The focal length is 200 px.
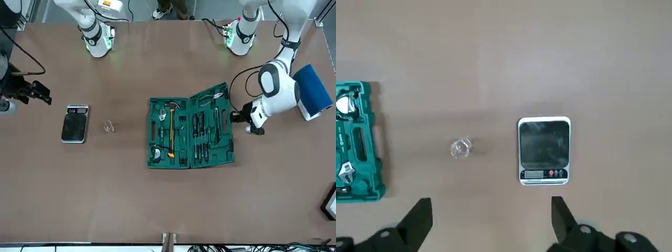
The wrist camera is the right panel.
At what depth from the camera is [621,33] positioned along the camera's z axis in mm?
544

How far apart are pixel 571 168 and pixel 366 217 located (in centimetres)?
66.9

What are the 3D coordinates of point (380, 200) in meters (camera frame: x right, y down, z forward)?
(-0.395, 0.235, 0.640)

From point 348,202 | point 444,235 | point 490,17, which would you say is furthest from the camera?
point 444,235

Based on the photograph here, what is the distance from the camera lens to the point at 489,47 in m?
0.555

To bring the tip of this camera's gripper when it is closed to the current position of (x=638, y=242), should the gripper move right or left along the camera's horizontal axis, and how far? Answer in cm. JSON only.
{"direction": "right", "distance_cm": 6.6}

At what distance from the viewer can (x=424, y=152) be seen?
0.612 metres

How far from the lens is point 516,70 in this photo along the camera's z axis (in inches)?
22.25

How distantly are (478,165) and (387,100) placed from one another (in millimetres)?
325

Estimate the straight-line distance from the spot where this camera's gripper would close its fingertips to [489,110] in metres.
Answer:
0.444

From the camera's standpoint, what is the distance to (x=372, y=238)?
95 millimetres

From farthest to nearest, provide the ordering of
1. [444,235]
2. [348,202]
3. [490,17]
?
[444,235], [348,202], [490,17]

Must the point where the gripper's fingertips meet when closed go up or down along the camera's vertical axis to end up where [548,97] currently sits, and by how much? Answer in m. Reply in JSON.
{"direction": "up", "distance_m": 0.137}

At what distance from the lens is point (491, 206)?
25.21 inches

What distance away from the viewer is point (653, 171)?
613mm

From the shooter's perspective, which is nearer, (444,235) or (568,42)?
(568,42)

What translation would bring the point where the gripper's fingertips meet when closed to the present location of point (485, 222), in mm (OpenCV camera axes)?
(-52, 253, 496)

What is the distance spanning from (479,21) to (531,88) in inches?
8.95

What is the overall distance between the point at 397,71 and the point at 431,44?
0.124 m

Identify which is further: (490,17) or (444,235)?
(444,235)

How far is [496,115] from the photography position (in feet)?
1.932

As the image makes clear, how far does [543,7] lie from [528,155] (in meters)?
0.404

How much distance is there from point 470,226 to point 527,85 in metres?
0.480

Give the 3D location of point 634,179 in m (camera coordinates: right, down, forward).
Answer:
(0.398, 0.161, 0.618)

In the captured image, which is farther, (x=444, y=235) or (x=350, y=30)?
(x=444, y=235)

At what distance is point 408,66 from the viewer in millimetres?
566

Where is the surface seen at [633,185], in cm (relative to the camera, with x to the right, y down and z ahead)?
(39.7, 18.1, 62.2)
